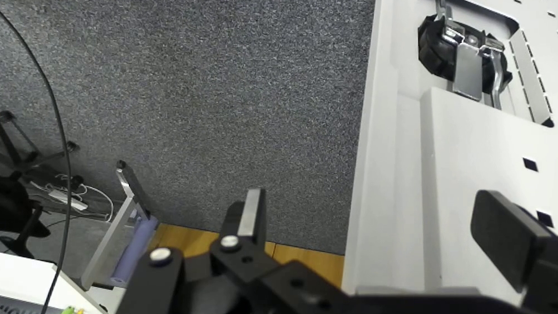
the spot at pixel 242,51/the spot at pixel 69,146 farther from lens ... spot at pixel 69,146
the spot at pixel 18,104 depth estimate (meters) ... 2.26
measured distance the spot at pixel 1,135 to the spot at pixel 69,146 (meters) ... 0.43
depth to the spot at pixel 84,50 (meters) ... 1.80
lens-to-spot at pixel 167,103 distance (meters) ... 1.95
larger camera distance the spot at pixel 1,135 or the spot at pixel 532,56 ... spot at pixel 1,135
